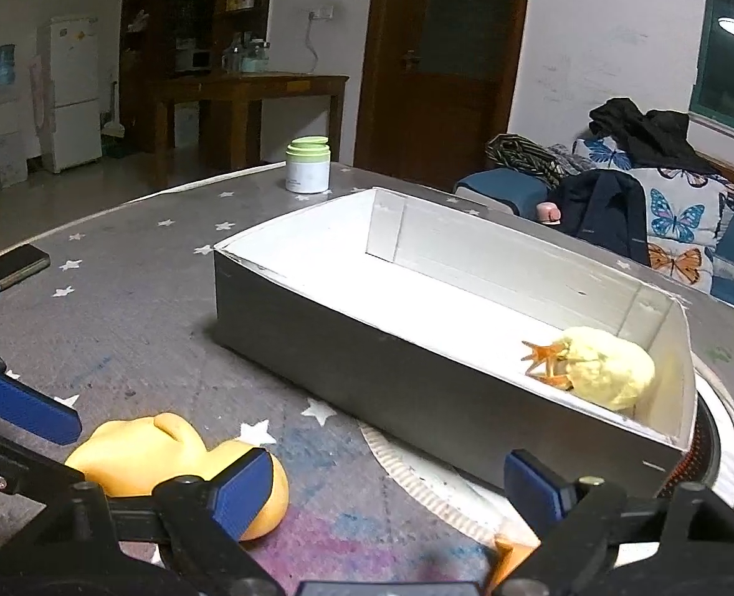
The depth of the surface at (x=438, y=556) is 0.6 feet.
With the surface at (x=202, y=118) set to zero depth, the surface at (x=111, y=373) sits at -11.1 feet.
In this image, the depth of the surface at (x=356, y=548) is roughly 0.6 feet.
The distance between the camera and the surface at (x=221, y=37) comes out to 9.6 feet.
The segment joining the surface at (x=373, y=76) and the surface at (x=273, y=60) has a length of 2.6 feet.
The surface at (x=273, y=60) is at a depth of 8.8 feet.
